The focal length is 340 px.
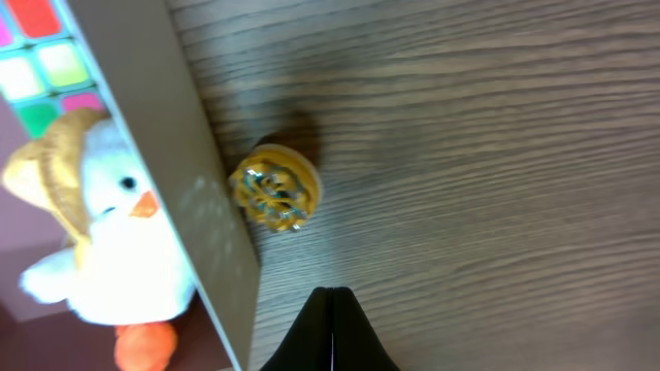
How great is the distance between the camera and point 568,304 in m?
0.29

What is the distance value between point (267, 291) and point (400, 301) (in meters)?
0.11

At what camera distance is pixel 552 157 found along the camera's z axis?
0.763ft

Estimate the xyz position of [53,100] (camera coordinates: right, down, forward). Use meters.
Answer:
(-0.114, -0.035, 0.137)

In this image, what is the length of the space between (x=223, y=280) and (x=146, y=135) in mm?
81

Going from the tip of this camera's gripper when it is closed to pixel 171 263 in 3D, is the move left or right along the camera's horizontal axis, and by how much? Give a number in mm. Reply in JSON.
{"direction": "left", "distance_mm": 75}

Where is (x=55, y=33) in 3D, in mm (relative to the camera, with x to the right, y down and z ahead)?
(-104, -58, 127)

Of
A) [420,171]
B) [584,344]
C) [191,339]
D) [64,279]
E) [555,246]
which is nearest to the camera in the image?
[64,279]

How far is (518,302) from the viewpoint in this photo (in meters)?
0.29

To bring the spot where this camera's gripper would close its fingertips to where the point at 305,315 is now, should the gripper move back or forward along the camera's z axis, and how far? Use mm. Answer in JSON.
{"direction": "back", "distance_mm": 21}

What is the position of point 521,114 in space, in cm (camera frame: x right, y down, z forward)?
(12.7, -4.5, 21.8)

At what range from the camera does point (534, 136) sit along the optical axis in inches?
8.85

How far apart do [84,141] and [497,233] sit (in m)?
0.27

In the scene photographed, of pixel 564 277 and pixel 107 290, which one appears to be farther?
pixel 564 277

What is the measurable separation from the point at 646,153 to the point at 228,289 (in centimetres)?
29.7

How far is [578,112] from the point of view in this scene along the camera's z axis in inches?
8.68

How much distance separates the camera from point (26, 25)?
0.12 m

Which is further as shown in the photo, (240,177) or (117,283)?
(240,177)

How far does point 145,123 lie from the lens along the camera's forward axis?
0.412 ft

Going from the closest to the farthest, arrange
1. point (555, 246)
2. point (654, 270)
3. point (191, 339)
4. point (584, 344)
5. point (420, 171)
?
point (191, 339) < point (420, 171) < point (555, 246) < point (654, 270) < point (584, 344)

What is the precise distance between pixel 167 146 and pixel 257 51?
0.08 m

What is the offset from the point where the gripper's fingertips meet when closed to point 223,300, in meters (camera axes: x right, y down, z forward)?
(-0.050, 0.021, 0.066)

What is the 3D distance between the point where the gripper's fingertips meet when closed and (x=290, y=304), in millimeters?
185

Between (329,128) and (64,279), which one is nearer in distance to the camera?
(64,279)

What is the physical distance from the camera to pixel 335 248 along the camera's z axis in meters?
0.25

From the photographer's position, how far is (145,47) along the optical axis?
141 millimetres

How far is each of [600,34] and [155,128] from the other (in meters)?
0.25
